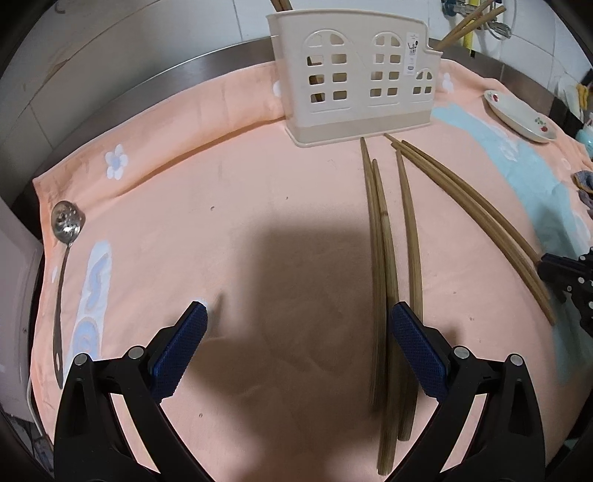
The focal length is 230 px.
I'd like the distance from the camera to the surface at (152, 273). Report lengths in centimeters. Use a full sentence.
From the lens, the surface at (152, 273) is about 15.7 centimeters away.
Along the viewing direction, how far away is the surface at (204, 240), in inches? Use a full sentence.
Along the camera's viewing axis, the surface at (204, 240) is 6.6 inches out.
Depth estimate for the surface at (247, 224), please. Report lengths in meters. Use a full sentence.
The camera is separated from the surface at (247, 224) by 0.171 meters.
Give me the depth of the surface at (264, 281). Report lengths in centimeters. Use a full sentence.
From the lens, the surface at (264, 281) is about 14.2 centimeters away.
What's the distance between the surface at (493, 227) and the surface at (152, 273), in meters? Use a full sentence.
The direct distance between the surface at (493, 227) and the surface at (152, 273) works out to 0.286 meters.
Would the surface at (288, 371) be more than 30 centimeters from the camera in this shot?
no
